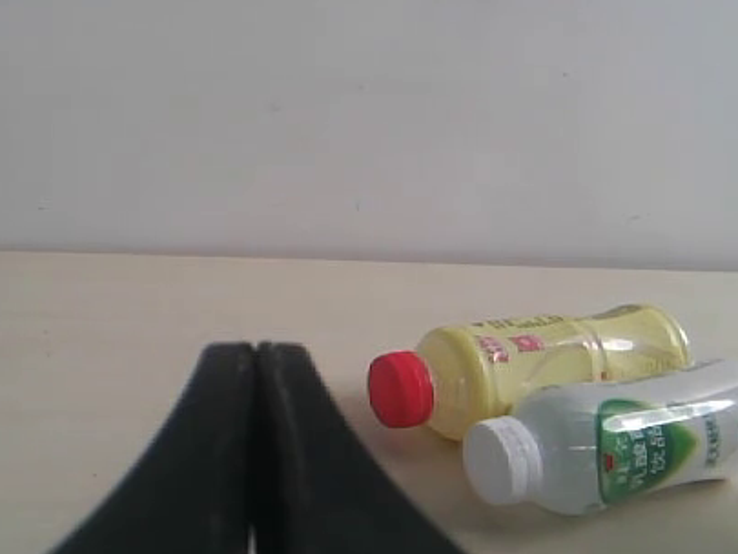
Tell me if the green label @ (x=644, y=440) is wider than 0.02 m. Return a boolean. true
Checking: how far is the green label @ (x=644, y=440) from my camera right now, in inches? 17.6 in
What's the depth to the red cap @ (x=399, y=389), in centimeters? 49.1 cm
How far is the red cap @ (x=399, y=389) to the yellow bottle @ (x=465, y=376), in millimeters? 36 mm
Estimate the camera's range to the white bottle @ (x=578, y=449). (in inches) 17.2 in
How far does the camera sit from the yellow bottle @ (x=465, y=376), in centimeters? 48.9 cm
